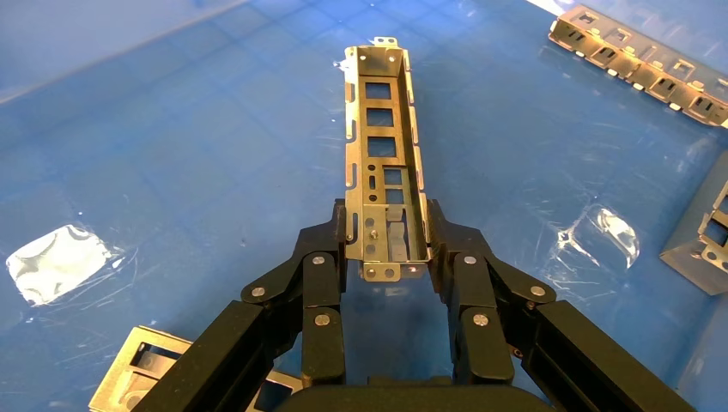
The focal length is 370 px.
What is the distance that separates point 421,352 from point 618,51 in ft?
0.75

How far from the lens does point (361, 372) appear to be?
0.508 feet

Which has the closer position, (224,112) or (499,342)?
(499,342)

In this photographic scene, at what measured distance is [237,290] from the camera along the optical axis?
0.547ft

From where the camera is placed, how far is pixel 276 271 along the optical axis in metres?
0.12

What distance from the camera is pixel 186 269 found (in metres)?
0.17

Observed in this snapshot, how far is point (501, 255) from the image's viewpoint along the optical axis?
0.593ft

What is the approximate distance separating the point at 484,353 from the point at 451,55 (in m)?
0.21

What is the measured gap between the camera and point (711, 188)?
18.8cm

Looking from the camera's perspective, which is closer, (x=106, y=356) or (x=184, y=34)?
(x=106, y=356)

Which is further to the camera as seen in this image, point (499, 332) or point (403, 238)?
point (403, 238)

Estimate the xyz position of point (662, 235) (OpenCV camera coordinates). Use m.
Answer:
(0.152, 0.013, 0.189)

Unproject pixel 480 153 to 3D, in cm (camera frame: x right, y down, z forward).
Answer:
(6.5, -3.2, 21.0)

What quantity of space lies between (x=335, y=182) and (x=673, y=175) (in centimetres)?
19.0

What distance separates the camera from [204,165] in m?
0.20

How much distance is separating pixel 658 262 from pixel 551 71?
136mm

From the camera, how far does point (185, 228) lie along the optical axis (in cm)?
17.9

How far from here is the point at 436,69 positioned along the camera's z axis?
0.24 meters

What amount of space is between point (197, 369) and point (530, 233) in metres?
0.16

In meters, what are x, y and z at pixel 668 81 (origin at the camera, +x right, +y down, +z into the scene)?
(0.187, -0.079, 0.228)

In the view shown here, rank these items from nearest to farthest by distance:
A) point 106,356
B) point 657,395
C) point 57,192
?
point 657,395, point 106,356, point 57,192

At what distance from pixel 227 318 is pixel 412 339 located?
91 millimetres

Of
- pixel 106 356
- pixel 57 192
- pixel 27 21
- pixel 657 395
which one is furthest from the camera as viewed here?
pixel 27 21
